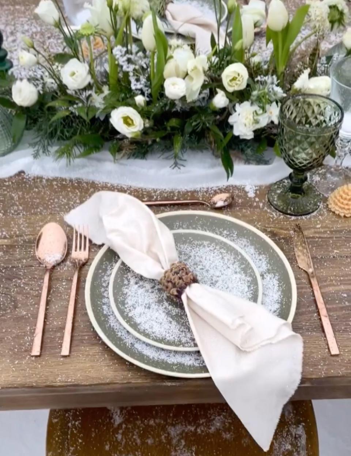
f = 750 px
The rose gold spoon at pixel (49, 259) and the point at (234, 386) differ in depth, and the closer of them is the point at (234, 386).
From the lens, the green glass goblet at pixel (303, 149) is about 1.03 m away.
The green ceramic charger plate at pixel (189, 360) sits 0.89 m from the camera.
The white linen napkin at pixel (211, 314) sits 0.89 m from the camera.
